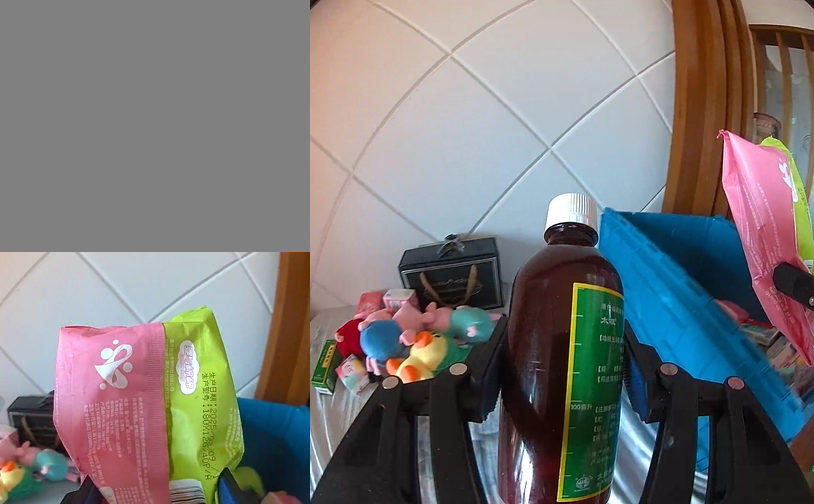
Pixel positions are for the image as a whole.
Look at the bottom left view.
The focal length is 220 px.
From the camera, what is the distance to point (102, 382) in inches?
3.74

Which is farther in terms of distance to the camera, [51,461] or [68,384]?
[51,461]

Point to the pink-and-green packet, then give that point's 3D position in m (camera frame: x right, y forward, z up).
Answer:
(154, 455), at (0.000, 0.091, -0.033)

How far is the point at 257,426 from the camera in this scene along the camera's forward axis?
60.1 cm

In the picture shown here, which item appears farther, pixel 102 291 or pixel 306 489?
pixel 102 291

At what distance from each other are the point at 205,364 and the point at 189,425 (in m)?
0.03

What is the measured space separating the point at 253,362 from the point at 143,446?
2.682 feet

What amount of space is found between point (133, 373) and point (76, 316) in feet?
2.02

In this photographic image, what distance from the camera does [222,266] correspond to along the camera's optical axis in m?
0.67

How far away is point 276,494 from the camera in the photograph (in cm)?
41.1

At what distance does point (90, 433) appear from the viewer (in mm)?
93

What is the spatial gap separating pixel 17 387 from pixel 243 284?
84.9 cm

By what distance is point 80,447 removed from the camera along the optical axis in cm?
9.4

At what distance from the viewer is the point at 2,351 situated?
0.60m

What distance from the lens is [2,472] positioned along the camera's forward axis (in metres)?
0.47

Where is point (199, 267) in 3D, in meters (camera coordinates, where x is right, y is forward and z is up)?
(0.142, 0.660, 0.369)

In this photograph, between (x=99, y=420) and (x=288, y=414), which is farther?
(x=288, y=414)

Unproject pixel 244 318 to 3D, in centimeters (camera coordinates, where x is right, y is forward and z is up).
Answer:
(32.1, 74.5, 22.2)
